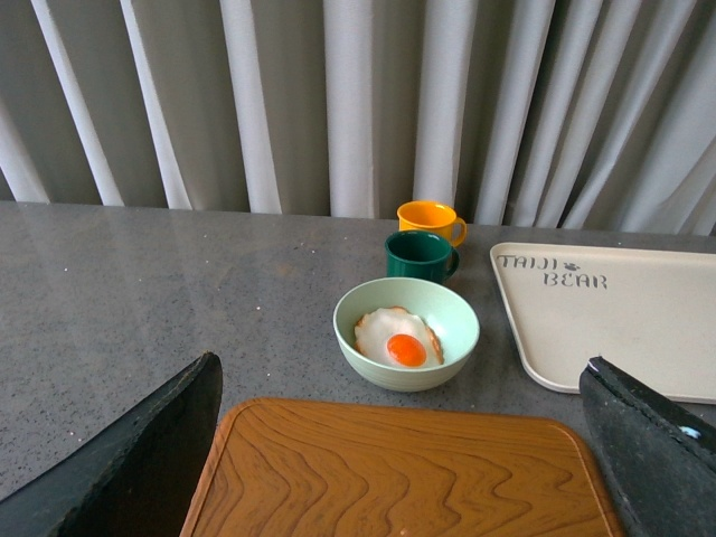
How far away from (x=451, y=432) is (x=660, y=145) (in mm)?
525

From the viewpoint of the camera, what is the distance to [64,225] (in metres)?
0.675

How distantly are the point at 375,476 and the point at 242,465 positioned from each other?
97 millimetres

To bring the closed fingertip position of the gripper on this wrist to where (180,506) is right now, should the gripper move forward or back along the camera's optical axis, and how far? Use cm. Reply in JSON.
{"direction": "back", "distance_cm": 1.9}

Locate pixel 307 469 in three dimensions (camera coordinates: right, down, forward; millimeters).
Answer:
(-36, 140, 321)

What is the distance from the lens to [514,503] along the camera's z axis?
30.2cm

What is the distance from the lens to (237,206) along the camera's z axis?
74.7cm

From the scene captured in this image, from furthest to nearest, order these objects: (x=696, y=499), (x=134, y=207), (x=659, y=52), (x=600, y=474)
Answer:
(x=134, y=207), (x=659, y=52), (x=600, y=474), (x=696, y=499)

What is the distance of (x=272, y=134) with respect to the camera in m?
0.625

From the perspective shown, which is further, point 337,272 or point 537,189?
point 537,189

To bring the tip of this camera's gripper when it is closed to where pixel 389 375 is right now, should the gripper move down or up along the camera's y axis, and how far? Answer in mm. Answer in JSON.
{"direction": "down", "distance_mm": 57}

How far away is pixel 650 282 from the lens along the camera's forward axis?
553 millimetres

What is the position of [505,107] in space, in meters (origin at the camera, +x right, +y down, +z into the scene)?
(0.197, -0.222, 0.591)

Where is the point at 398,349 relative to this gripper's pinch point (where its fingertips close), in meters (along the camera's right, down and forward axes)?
(0.028, 0.046, 0.301)

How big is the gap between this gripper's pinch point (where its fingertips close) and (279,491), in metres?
0.250

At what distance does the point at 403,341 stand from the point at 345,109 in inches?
13.64

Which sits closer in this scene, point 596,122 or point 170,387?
point 170,387

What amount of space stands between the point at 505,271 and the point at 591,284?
10.3 cm

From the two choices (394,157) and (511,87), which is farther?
(394,157)

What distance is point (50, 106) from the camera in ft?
2.220

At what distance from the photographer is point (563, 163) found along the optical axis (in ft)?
2.048

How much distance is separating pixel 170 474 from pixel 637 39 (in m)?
0.673

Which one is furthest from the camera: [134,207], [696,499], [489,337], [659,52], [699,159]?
[134,207]

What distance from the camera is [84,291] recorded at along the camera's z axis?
1.737ft

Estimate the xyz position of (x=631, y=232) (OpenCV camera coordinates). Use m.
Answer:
(0.419, -0.066, 0.677)

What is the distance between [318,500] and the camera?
0.990 ft

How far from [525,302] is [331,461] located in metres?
0.301
